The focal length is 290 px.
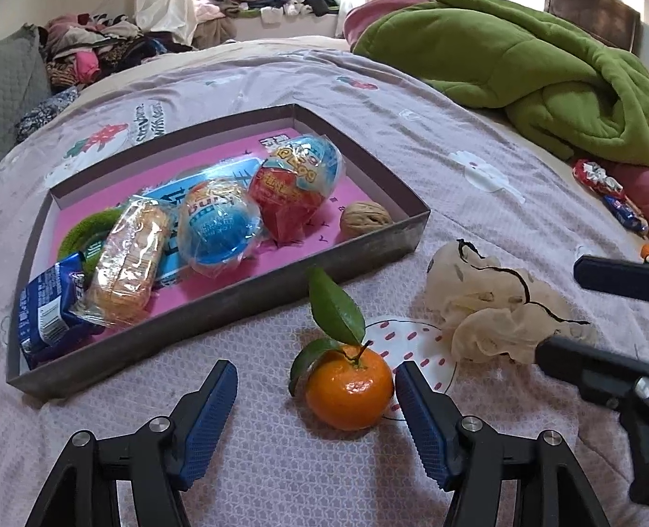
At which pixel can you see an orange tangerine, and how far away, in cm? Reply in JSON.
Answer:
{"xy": [350, 393], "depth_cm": 10.7}

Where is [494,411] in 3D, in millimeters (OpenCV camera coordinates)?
(90, 75, 120)

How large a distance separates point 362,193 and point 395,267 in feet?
0.257

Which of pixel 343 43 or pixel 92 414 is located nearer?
pixel 92 414

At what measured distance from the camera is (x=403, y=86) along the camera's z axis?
462 millimetres

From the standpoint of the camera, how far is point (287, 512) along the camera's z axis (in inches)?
3.47

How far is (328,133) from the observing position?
10.67 inches

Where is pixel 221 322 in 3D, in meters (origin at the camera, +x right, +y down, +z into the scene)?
(-0.056, 0.031, 0.150)

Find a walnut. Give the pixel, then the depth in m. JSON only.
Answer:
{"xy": [365, 218], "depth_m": 0.179}

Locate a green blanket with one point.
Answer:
(537, 73)

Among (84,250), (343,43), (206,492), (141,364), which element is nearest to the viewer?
(206,492)

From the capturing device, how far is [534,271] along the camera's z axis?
189 mm

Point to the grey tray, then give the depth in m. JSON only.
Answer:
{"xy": [222, 306], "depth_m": 0.143}

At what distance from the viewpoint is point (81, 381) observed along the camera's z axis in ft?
0.381

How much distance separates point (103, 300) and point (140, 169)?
0.622 ft

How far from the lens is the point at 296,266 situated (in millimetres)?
152

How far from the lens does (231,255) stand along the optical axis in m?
0.149

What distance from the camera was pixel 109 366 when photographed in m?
0.124

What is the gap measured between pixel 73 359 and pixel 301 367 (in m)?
0.124

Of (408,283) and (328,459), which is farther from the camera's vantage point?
(408,283)

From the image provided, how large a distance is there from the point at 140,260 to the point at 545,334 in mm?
214
